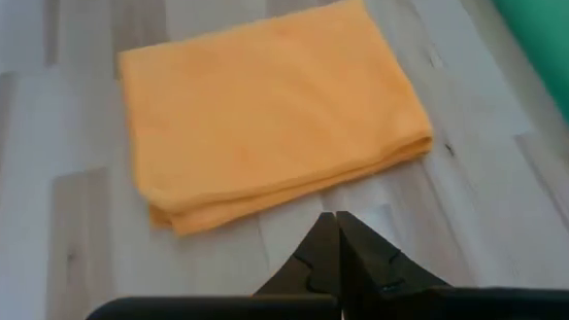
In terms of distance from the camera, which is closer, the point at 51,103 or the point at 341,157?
the point at 341,157

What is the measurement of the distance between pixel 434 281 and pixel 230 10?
11.86 inches

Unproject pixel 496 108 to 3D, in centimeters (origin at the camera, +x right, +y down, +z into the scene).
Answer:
(16.9, -4.1, 25.9)

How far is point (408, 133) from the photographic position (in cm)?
22.7

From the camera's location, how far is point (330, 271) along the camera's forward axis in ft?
0.22

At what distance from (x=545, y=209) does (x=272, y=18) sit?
263 mm

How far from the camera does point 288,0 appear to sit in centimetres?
31.1

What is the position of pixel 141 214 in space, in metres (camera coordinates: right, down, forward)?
(-0.095, 0.037, 0.226)

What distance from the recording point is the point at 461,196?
22.8 centimetres

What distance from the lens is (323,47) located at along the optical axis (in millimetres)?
265

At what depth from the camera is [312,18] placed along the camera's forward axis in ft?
0.91

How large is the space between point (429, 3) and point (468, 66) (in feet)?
0.25

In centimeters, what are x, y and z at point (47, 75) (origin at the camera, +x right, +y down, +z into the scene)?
(-18.9, -6.8, 27.6)

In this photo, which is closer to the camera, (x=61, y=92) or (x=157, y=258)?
(x=157, y=258)

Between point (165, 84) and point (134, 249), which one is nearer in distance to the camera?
point (134, 249)

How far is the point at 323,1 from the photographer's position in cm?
31.0

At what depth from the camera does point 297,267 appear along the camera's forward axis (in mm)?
68

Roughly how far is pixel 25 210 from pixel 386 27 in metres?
0.31

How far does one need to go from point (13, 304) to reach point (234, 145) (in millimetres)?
162

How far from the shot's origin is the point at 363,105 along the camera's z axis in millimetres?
241

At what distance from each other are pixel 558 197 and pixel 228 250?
0.764 ft
